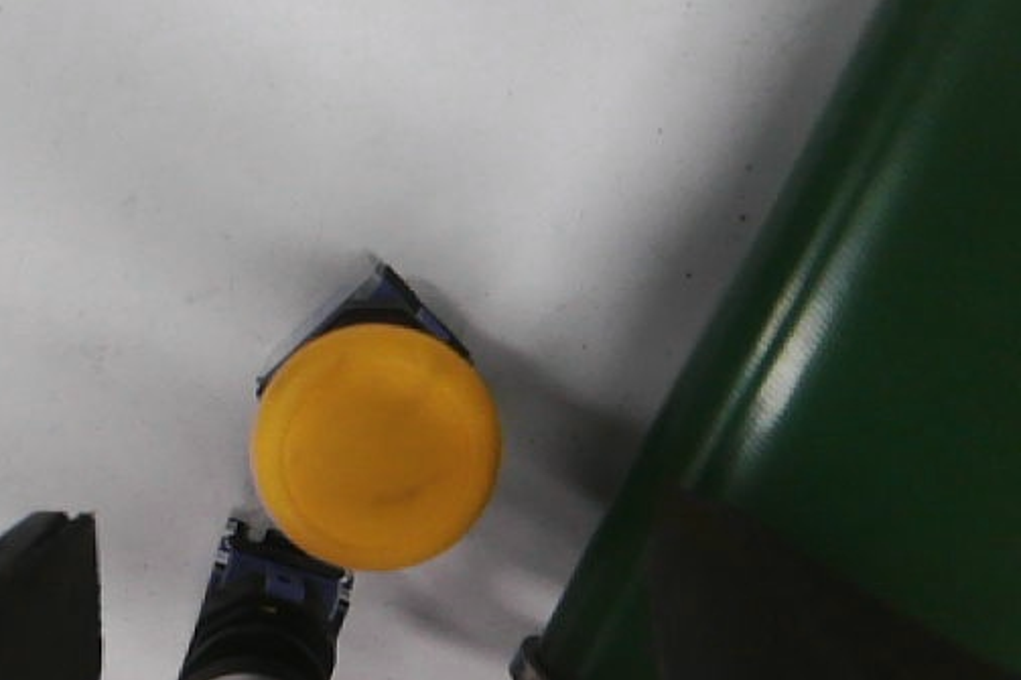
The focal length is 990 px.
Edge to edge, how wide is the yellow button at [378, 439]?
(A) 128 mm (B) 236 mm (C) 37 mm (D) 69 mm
C
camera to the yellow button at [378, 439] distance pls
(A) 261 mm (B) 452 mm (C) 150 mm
C
